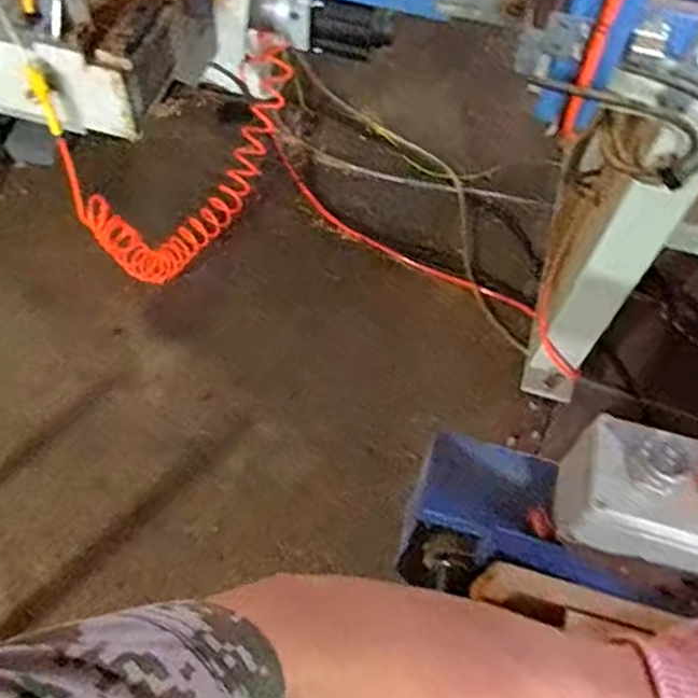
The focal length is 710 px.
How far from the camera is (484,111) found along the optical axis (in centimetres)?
203.1

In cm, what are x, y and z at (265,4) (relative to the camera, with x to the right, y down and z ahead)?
(-16.3, -66.8, 137.7)

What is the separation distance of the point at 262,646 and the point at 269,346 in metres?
1.352

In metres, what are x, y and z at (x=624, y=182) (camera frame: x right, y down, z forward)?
(0.466, -0.282, 1.230)

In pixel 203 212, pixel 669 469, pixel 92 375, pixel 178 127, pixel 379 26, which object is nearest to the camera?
pixel 669 469

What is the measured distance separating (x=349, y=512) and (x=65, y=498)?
620 mm

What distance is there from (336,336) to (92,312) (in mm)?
633

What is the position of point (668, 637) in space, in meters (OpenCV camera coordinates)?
(0.210, 0.190, 0.477)

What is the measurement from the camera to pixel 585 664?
40.7cm

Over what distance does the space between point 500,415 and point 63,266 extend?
1174mm

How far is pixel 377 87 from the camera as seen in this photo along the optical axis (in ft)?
6.940

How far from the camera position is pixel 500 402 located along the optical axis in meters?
1.707

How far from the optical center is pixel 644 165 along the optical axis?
3.661 feet

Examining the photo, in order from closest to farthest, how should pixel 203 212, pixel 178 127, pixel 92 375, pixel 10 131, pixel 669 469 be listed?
pixel 669 469 → pixel 92 375 → pixel 203 212 → pixel 10 131 → pixel 178 127

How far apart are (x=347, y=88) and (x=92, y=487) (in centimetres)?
133.8

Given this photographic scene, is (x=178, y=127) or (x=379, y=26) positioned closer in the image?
(x=379, y=26)

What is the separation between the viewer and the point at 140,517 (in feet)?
5.034

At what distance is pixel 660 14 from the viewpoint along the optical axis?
0.932 meters

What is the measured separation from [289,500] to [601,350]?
34.15 inches

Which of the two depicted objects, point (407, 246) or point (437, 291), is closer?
point (437, 291)

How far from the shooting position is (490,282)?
1903mm

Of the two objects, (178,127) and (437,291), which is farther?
(178,127)

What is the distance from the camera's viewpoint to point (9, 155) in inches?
75.72
